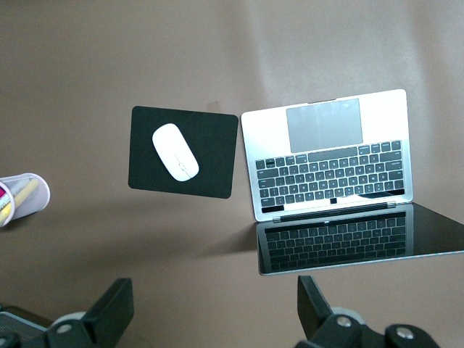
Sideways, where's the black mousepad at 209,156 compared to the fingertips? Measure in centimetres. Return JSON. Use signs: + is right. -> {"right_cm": -3.7}
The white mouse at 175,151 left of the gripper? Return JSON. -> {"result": true}
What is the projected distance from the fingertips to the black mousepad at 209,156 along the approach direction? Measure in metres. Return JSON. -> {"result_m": 0.385}
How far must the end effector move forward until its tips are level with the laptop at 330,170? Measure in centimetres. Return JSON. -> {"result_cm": 37.0}
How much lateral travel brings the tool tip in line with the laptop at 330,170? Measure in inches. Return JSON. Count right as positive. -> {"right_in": 7.6}
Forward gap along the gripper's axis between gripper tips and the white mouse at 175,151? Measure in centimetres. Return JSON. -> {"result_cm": 36.4}
